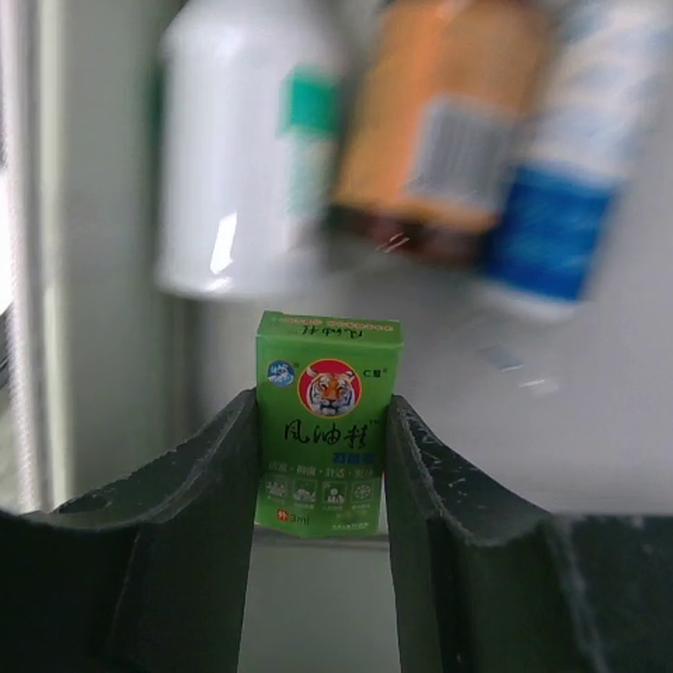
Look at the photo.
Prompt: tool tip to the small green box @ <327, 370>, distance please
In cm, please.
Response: Distance from the claw tips to the small green box @ <327, 370> is estimated at 2.4 cm.

